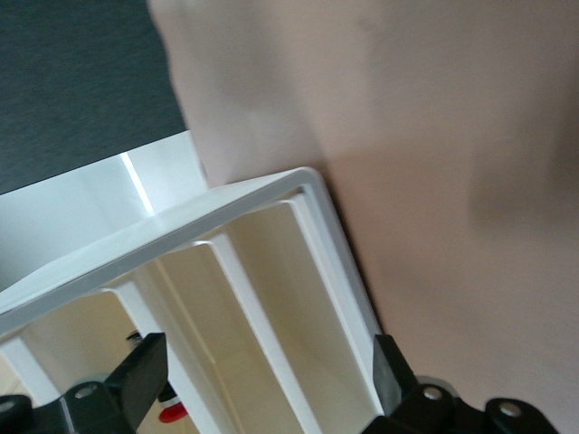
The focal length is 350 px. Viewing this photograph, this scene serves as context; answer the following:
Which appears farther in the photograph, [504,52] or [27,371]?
[27,371]

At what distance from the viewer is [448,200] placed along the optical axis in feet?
0.572

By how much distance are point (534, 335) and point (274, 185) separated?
174mm

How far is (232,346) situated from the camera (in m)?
0.586

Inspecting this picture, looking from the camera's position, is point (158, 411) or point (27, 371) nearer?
point (27, 371)

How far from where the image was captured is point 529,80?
0.390 feet

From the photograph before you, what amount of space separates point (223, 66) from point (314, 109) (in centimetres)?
16.7

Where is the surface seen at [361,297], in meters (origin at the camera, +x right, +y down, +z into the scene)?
(0.057, 0.063, 0.287)

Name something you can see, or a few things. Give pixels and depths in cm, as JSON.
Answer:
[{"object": "drawer fronts", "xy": [262, 316], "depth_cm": 25.4}]

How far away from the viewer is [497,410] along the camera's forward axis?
3.80 inches

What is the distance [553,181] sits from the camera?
12.6cm

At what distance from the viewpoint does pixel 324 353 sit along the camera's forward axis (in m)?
0.442

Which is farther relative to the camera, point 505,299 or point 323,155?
point 323,155

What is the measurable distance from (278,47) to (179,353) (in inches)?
9.06

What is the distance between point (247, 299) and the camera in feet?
0.823

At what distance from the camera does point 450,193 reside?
6.73 inches

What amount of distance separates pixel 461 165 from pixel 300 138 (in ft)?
0.486

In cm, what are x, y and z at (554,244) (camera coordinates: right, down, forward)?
(10.2, 0.9, 13.5)
